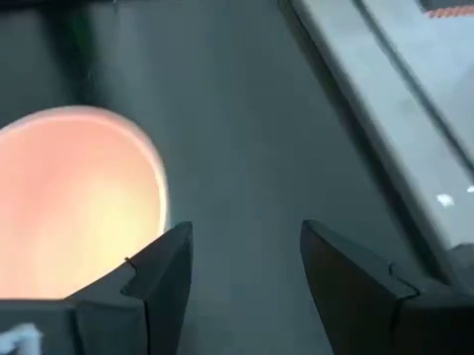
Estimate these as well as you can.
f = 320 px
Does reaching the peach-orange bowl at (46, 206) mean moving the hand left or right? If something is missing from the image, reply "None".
Left
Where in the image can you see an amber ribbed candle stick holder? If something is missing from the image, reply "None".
None
